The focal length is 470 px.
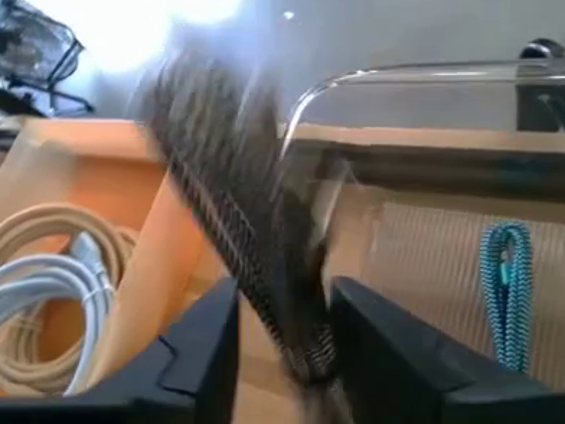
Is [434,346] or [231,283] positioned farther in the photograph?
[231,283]

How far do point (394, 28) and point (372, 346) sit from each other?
1608mm

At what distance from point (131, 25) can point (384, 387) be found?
2393mm

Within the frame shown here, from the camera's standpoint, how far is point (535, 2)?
1.37m

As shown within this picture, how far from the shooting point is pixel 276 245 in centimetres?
9.8

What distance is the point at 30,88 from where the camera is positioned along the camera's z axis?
83.40 inches

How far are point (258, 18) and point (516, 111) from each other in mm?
1720

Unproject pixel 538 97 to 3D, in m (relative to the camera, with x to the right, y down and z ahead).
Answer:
(0.130, -0.059, 0.249)

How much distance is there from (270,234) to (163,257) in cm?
21.9

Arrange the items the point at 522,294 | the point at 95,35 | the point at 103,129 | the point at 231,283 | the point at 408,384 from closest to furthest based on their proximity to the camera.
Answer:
the point at 408,384 < the point at 231,283 < the point at 522,294 < the point at 103,129 < the point at 95,35

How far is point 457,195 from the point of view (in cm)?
28.2

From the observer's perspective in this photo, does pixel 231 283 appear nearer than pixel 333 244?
Yes

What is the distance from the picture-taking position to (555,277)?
0.25 meters

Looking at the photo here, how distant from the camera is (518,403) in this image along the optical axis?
0.05 metres

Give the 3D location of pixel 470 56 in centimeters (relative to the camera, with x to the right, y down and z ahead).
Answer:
(53.3, -44.3, 137.5)

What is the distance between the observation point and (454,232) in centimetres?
27.4

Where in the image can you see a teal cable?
(508, 293)

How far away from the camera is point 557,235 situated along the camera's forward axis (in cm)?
25.4

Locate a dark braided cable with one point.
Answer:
(238, 214)
